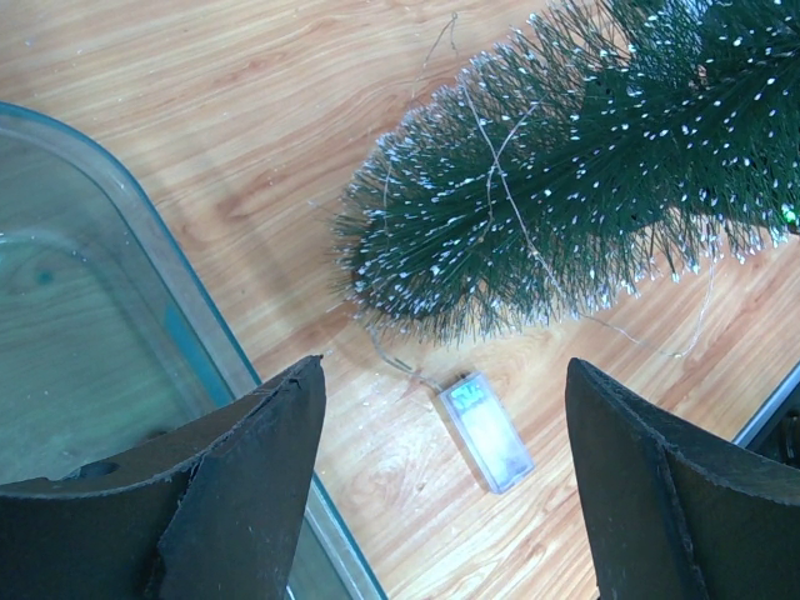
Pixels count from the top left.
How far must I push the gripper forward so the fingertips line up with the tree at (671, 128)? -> about 6.2 cm
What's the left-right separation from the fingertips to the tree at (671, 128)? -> 6.8 cm right
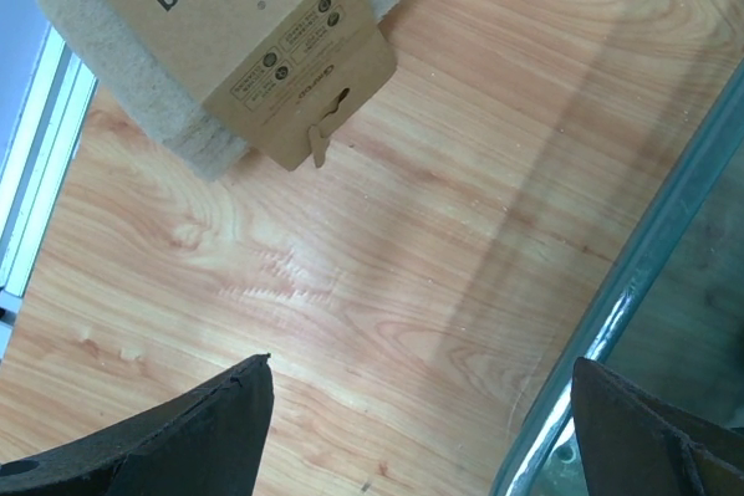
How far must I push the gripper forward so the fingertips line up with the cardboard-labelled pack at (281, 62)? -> about 12.1 cm
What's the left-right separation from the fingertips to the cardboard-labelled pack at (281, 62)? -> 5.4 cm left
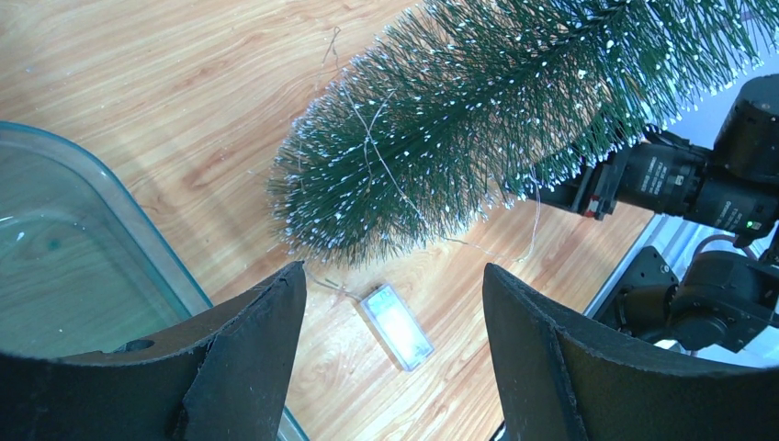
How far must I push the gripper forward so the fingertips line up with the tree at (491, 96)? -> about 6.3 cm
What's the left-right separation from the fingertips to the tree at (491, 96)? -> 4.0 cm right
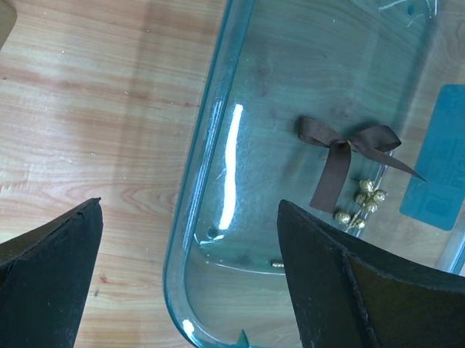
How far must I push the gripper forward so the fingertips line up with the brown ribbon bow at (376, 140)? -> about 12.9 cm
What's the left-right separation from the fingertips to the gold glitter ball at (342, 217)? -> 14.9 cm right
